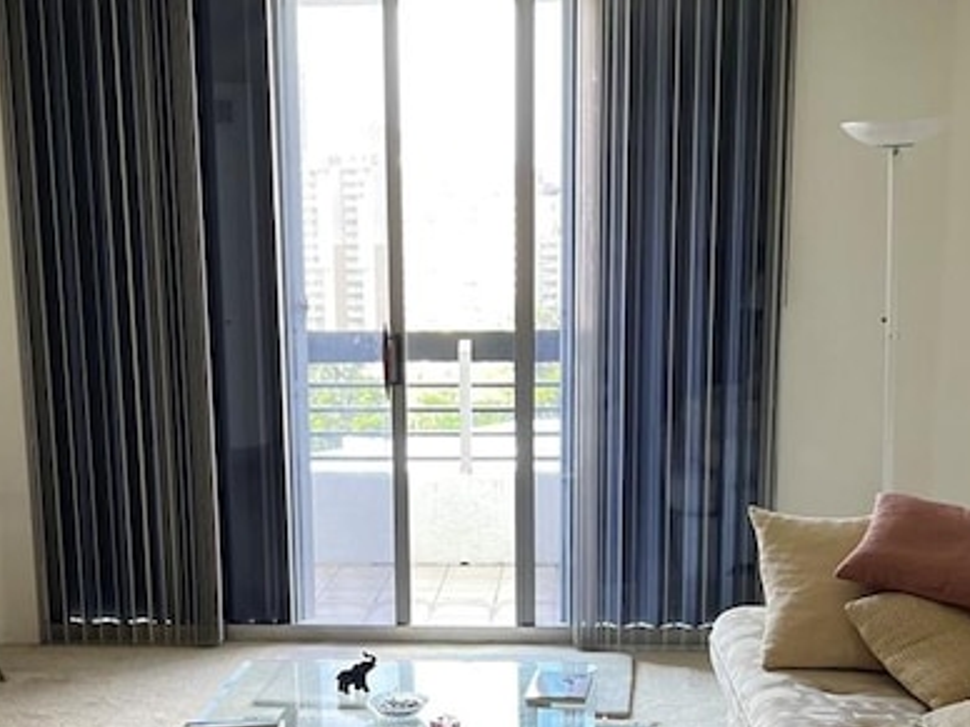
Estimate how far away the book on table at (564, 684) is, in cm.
383.8
